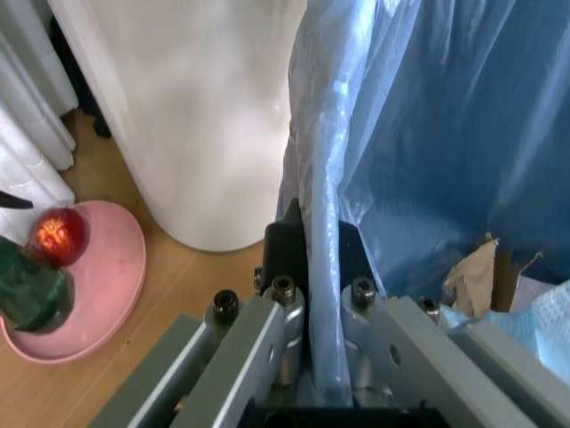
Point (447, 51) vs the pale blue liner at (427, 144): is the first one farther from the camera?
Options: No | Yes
No
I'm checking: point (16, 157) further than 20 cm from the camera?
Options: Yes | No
Yes
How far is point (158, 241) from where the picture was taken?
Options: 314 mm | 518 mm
518 mm
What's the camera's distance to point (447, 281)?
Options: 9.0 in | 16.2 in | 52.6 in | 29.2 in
9.0 in
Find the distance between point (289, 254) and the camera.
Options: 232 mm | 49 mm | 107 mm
107 mm
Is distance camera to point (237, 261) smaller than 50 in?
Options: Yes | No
Yes
